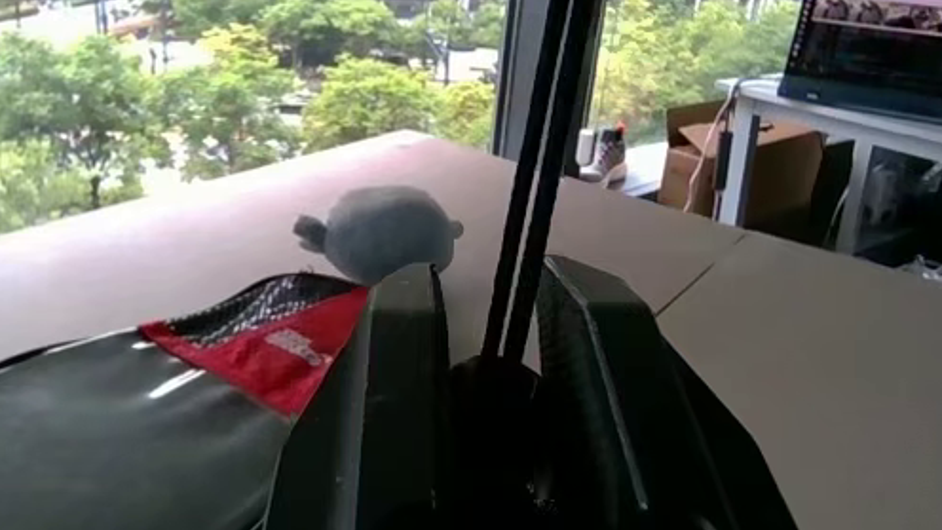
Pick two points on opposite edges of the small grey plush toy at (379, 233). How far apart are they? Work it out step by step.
Actual span ~ 8.8 cm
Endpoints: (307, 250), (450, 217)
Span in the image = sqrt((450 - 307)**2 + (250 - 217)**2) = 147 px
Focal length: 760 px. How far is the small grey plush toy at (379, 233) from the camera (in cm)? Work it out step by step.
Distance from the camera = focal length * actual span / span in the image = 760 * 8.8 / 147 = 45.5 cm
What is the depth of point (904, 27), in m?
1.104
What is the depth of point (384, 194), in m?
0.445
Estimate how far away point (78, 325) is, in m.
0.409
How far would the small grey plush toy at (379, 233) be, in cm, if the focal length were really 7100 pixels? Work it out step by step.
Distance from the camera = focal length * actual span / span in the image = 7100 * 8.8 / 147 = 425.0 cm
